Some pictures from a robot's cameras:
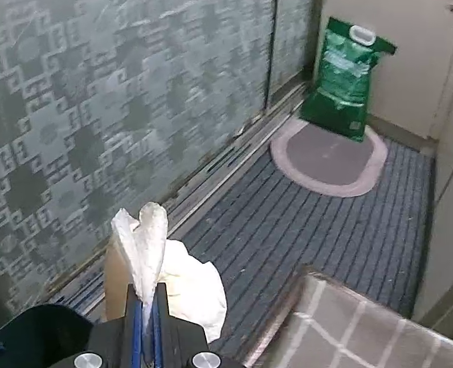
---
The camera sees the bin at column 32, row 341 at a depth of 36.9 cm.
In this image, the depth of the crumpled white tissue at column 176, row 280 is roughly 12.9 cm.
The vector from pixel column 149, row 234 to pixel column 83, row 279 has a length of 53.4 cm.
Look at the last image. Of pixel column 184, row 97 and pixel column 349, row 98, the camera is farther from pixel column 349, row 98.
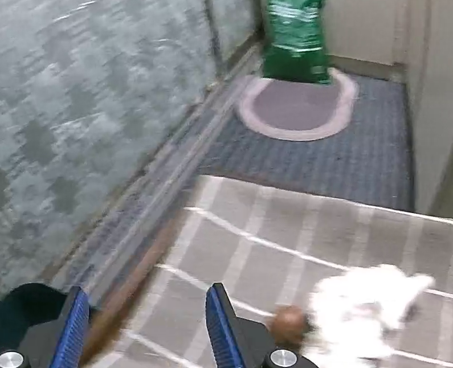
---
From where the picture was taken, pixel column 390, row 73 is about 126.6 cm away.
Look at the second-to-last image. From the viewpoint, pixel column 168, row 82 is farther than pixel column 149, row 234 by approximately 46.7 cm.
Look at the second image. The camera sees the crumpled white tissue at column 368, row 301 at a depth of 15.0 cm.
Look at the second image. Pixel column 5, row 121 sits 42.0 cm from the camera.
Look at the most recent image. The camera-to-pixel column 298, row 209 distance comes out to 21.0 cm.
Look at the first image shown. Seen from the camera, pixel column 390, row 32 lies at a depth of 111.6 cm.
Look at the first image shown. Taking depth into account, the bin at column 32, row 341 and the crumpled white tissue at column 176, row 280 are 37.0 cm apart.
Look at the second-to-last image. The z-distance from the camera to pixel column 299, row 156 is 115.3 cm.
